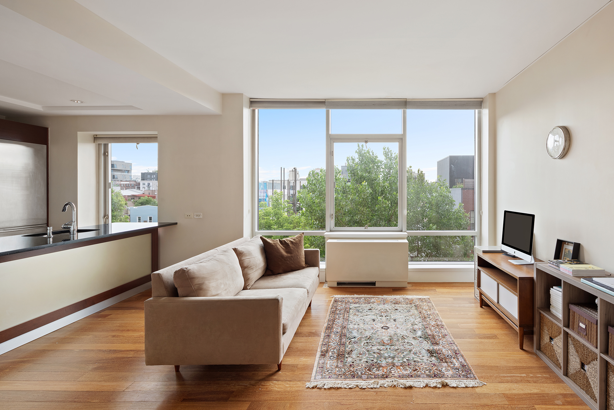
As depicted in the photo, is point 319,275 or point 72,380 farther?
point 319,275

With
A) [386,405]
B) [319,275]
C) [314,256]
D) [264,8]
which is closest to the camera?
[386,405]

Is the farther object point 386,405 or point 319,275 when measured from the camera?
point 319,275

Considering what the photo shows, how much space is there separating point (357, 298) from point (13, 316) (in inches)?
129

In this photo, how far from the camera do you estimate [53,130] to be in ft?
15.3

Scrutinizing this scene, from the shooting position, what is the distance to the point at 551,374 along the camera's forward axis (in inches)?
90.9

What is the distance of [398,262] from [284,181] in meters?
1.99

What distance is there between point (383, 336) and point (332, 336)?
44 centimetres

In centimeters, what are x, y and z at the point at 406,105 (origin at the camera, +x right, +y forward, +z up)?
(143, 477, 142)

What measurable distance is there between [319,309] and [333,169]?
2140mm

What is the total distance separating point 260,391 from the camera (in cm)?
211

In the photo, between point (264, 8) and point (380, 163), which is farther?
point (380, 163)

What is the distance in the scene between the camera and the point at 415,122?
4.89 m

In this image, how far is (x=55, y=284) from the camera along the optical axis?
310 cm

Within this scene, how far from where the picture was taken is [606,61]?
7.96 ft

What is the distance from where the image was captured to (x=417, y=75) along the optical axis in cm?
378

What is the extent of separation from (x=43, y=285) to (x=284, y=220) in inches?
115

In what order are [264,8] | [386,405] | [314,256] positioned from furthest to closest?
1. [314,256]
2. [264,8]
3. [386,405]

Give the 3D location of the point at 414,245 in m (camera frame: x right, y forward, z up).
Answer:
(1.61, 4.97, -0.61)

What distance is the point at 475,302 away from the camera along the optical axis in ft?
12.6

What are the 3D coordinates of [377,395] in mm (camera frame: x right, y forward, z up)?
(441, 2066, -1189)

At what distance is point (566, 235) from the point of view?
292 cm

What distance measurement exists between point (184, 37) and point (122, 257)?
2646 mm
